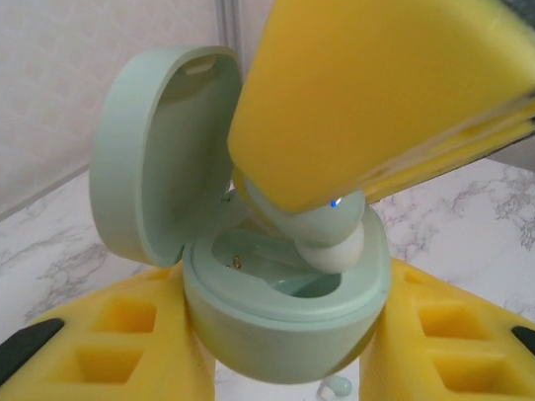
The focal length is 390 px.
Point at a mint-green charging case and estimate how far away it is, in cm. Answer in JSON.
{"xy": [285, 308], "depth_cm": 5.7}
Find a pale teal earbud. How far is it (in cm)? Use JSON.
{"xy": [315, 229], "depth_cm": 5.8}
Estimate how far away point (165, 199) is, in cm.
8.1
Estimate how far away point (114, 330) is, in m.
0.067
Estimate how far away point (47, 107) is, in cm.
55.2
